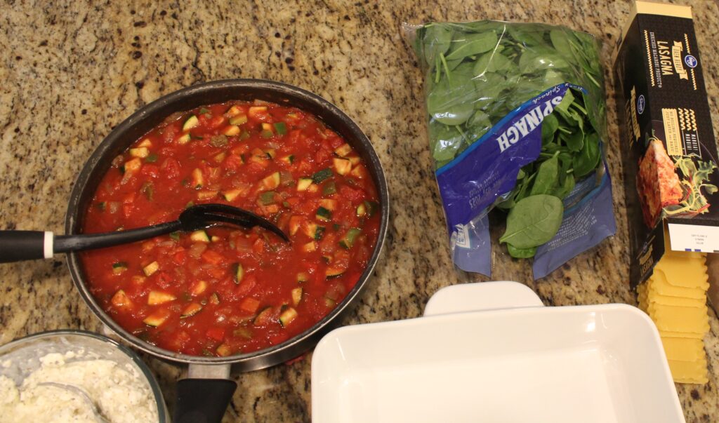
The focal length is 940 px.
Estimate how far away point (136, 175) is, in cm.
87.7
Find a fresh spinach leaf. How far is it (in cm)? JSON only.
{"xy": [533, 221], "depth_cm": 88.3}
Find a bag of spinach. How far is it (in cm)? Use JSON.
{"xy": [516, 139], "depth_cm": 87.7}
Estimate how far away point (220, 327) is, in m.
0.82
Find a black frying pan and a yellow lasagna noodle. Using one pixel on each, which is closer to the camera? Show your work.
Black frying pan: at (217, 369), depth: about 77.5 cm
Yellow lasagna noodle: at (680, 318), depth: about 86.3 cm
Comparison: 77.5 < 86.3
Closer to the camera: black frying pan
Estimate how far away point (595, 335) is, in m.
0.80
